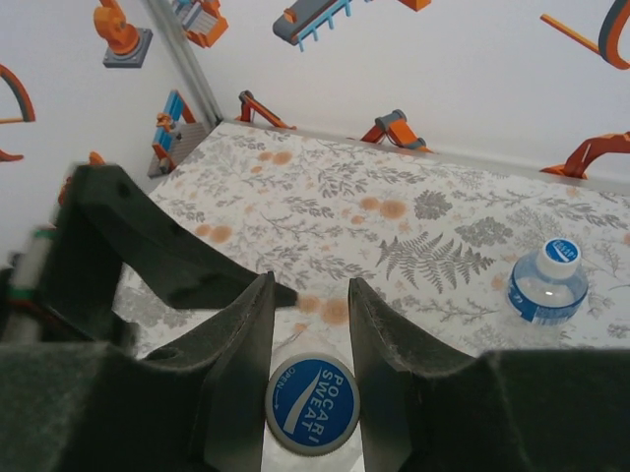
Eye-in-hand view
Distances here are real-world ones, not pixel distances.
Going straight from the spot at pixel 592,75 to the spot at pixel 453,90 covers 17.8 cm.
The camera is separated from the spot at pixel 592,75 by 48.4 cm.
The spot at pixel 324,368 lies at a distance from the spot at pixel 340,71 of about 65.6 cm.
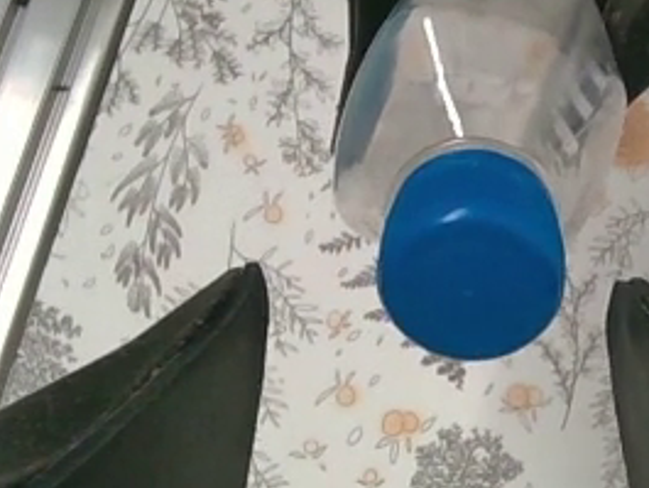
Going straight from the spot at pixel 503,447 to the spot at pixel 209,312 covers 33.2 cm.
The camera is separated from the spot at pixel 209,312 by 12.9 cm.
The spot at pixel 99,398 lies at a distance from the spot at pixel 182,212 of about 35.2 cm.
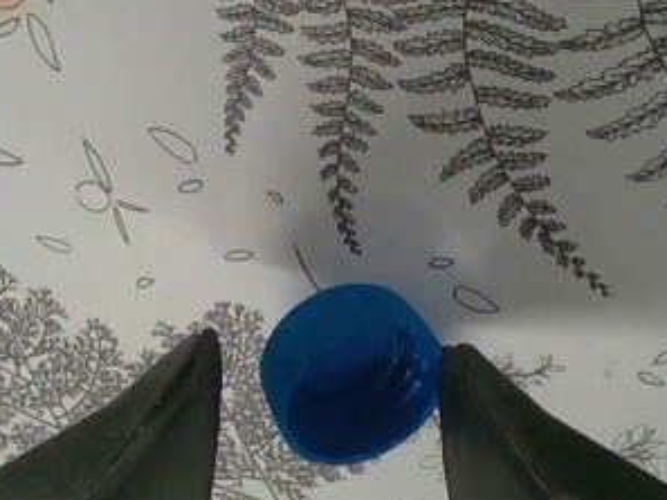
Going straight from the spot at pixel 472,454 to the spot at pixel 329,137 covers 6.2 cm.
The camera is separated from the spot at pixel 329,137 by 14.9 cm.
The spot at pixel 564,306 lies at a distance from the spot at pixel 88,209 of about 8.9 cm.
